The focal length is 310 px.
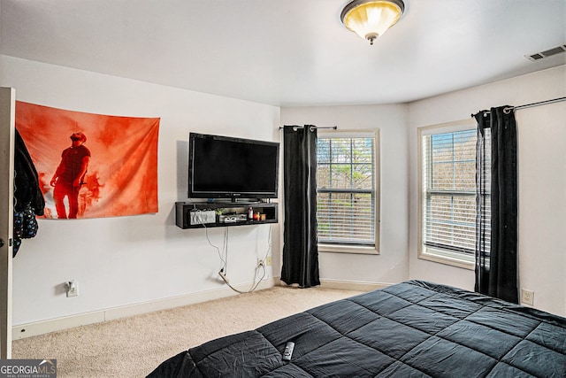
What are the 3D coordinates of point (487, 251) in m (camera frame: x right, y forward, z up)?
(2.06, 3.13, -0.63)

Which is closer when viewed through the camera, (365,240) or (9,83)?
(9,83)

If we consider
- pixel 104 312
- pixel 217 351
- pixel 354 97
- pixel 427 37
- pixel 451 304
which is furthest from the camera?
pixel 354 97

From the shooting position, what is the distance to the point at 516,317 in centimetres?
168

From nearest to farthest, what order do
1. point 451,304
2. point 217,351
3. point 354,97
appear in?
point 217,351 → point 451,304 → point 354,97

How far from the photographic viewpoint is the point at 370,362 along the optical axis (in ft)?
4.09

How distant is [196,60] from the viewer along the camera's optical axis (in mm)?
2623

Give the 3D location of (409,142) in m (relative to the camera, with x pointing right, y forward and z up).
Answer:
(1.60, 3.93, 0.59)

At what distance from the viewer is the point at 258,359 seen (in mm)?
1274

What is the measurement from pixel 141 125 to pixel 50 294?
5.64 ft

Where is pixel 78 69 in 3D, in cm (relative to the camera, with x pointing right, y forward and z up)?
(-186, 282, 108)

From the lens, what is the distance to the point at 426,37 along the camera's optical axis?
2.21 meters

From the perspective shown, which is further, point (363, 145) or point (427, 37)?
point (363, 145)

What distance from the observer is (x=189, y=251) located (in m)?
3.43

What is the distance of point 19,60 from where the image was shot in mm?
2588

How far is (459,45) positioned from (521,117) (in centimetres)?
119

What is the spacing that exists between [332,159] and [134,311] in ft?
9.28

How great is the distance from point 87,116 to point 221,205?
150cm

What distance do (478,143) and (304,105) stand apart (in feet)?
6.63

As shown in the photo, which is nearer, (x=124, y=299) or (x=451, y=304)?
(x=451, y=304)

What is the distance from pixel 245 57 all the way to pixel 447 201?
2750 millimetres

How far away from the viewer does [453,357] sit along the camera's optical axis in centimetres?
128

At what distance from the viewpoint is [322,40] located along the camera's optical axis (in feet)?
7.41
